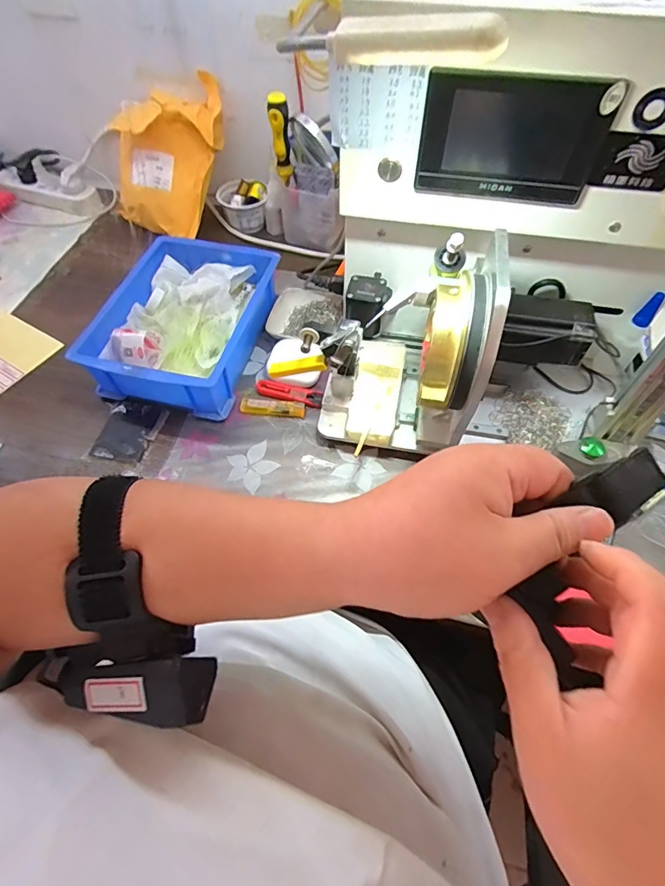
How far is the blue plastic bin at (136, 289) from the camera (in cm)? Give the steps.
Edges: (66, 350), (236, 387)
Physical span ≈ 22.5 cm
Span in pixels = √((236 - 66)² + (387 - 350)²) = 174 px
Focal length ≈ 450 px
Depth = focal length · physical span / span in pixels = 450 · 22.5 / 174 = 58.2 cm
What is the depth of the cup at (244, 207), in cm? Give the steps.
Edges: (241, 180), (241, 233)
Physical span ≈ 8.6 cm
Span in pixels = 233 - 180 = 53 px
Depth = focal length · physical span / span in pixels = 450 · 8.6 / 53 = 73.0 cm
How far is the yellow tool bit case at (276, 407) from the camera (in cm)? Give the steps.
Edges: (239, 405), (305, 411)
Physical span ≈ 8.0 cm
Span in pixels = √((305 - 239)² + (411 - 405)²) = 66 px
Depth = focal length · physical span / span in pixels = 450 · 8.0 / 66 = 54.5 cm
